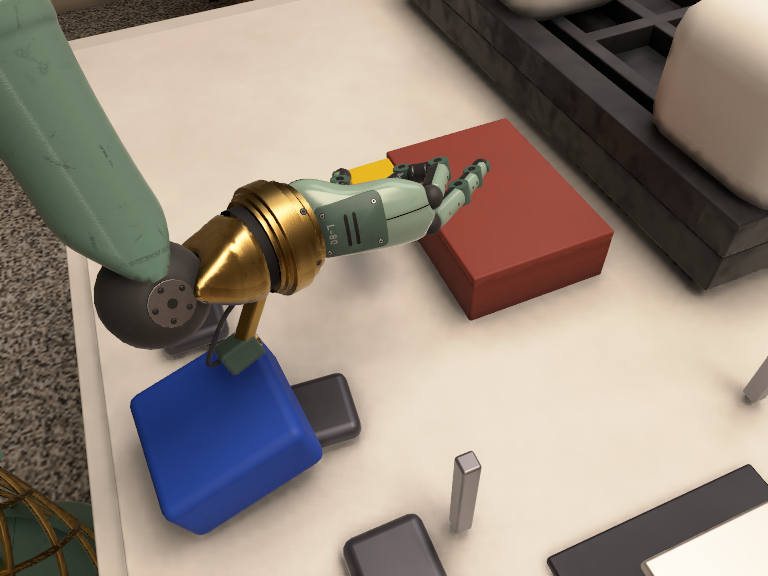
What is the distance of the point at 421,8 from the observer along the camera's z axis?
86.9 centimetres

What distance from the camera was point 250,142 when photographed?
70.5cm

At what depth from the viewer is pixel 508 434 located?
45.7cm

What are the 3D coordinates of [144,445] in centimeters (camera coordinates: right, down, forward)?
(-15.6, 10.3, 41.0)

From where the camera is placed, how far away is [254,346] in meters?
0.394

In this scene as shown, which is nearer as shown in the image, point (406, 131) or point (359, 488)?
point (359, 488)

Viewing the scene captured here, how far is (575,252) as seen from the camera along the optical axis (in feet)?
1.691

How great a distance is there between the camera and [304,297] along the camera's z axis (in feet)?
1.810

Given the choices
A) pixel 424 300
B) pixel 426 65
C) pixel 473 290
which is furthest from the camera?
pixel 426 65

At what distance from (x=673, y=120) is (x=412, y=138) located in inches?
10.89

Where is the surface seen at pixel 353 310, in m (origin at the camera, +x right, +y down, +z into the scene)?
(-0.026, 0.019, 0.540)

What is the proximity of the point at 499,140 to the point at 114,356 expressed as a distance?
39.6 cm

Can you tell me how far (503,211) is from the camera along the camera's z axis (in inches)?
21.14

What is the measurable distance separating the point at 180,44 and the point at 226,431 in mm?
651

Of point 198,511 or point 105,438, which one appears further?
point 105,438

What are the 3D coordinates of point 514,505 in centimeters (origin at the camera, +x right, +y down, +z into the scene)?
(8.8, 14.6, 42.3)

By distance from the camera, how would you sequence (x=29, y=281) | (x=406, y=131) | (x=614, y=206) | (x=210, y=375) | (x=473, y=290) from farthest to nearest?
(x=29, y=281)
(x=406, y=131)
(x=614, y=206)
(x=473, y=290)
(x=210, y=375)

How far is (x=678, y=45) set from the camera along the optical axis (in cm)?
48.7

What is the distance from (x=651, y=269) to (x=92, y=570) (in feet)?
2.854

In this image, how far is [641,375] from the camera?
1.591ft

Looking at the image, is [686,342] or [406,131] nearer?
[686,342]

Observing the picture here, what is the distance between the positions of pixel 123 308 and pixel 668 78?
447mm

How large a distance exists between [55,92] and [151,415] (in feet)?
0.765
